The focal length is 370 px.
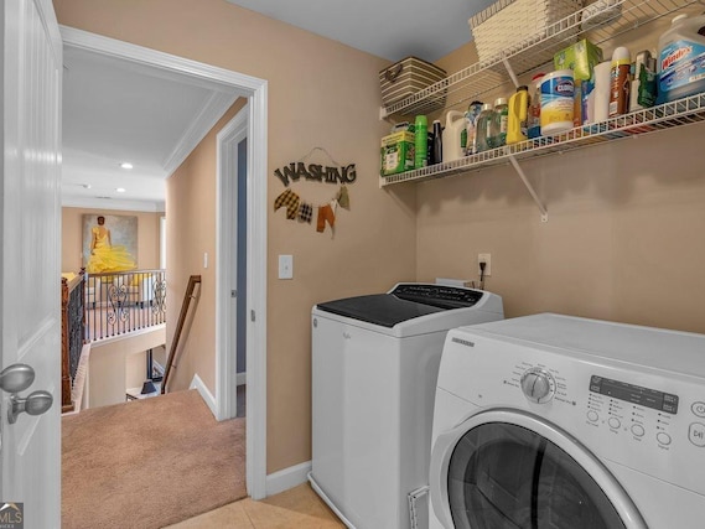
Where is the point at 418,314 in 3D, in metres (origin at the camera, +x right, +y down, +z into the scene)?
(0.26, 0.20, 1.47)

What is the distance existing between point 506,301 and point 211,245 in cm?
226

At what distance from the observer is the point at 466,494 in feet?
3.46

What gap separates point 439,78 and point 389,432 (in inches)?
71.7

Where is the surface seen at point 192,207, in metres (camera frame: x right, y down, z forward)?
(-1.61, -0.57, 3.63)

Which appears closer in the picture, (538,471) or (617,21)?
(538,471)

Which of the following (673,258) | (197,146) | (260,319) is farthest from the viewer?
(197,146)

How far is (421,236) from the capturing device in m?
2.30

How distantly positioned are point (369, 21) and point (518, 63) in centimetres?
74

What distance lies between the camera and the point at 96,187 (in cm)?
619

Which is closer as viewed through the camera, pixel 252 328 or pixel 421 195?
pixel 252 328

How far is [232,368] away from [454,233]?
1.80m

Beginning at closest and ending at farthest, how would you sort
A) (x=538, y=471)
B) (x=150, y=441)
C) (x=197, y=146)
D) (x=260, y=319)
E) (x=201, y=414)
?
1. (x=538, y=471)
2. (x=260, y=319)
3. (x=150, y=441)
4. (x=201, y=414)
5. (x=197, y=146)

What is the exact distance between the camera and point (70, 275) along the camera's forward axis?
4949 mm

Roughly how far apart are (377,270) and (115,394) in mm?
5070

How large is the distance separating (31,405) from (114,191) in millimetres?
7208

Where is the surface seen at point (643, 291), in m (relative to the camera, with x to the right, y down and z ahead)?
(1.07, 0.10, 1.39)

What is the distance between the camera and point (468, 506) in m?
1.05

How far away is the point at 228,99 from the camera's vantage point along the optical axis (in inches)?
101

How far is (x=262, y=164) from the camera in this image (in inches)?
68.7

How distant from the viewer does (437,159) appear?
6.20ft

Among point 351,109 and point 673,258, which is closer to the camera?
point 673,258

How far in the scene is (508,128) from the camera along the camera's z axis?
4.91 feet
